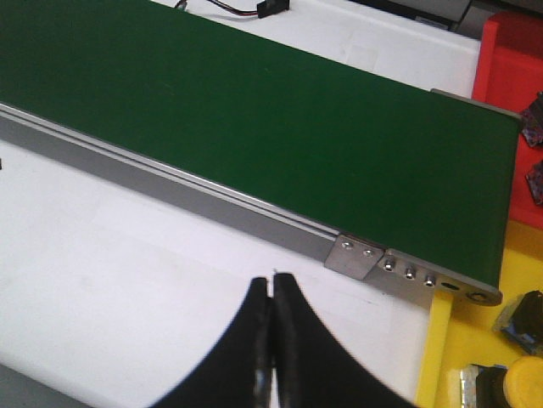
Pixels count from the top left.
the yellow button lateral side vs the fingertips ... Right
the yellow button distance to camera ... 243 mm
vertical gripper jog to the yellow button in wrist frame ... Down by 117 mm
